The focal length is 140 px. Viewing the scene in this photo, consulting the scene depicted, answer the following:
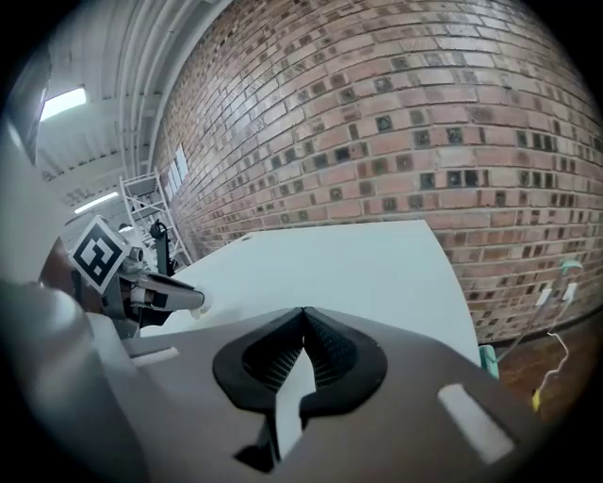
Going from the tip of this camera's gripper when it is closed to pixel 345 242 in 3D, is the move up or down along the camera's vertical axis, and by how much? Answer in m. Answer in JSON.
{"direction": "up", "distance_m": 0.041}

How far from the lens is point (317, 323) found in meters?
0.085

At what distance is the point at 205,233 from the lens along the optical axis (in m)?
1.195

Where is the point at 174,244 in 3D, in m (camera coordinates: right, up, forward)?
(-2.270, -0.117, 2.002)

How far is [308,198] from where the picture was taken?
0.524m

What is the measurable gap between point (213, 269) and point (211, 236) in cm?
90.1

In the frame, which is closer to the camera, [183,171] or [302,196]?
[302,196]

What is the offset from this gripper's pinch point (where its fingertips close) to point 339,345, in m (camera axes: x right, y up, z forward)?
(0.027, -0.006, -0.041)

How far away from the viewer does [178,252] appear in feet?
6.525

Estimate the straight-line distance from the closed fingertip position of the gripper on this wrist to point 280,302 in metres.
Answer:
0.121

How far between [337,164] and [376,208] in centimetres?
18.5

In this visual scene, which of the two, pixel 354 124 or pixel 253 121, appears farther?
pixel 253 121

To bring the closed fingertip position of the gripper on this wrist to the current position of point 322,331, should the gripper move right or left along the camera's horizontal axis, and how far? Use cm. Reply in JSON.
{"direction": "right", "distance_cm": 1.9}

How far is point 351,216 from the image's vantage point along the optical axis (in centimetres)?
46.9

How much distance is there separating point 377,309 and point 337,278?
0.289 feet

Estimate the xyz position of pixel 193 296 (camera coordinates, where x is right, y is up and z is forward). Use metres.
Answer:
(-0.161, -0.086, 0.169)

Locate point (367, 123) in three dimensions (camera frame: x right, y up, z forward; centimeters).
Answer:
(18.6, 33.0, 32.0)

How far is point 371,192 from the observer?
0.404 metres

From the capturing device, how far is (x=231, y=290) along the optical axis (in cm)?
28.1

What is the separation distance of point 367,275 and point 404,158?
348 mm

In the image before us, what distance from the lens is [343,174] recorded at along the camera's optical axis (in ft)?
1.389

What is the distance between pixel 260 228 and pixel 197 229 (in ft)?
3.433

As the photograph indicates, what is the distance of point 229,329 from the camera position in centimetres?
6.7

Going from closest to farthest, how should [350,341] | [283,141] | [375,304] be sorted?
[350,341] → [375,304] → [283,141]

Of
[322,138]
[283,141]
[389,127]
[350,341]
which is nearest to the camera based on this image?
[350,341]

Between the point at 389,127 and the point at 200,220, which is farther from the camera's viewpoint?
the point at 200,220

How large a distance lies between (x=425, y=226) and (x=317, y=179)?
0.366 m
